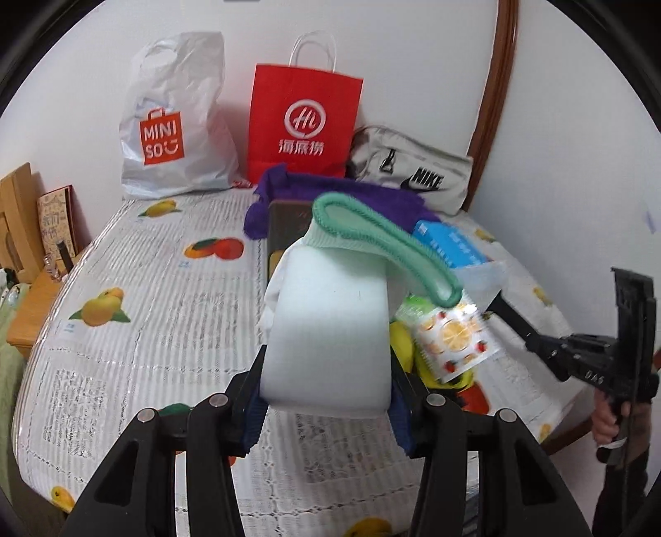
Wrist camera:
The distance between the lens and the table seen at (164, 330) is 8.2 inches.
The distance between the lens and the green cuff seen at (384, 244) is 4.5 inches.
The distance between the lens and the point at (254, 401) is 3.2 inches.
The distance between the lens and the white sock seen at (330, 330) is 3.9 inches.
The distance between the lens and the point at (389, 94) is 20.9 inches.
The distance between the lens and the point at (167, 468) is 2.1 inches.
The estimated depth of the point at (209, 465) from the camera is 1.9 inches.
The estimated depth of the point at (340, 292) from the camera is 4.3 inches.
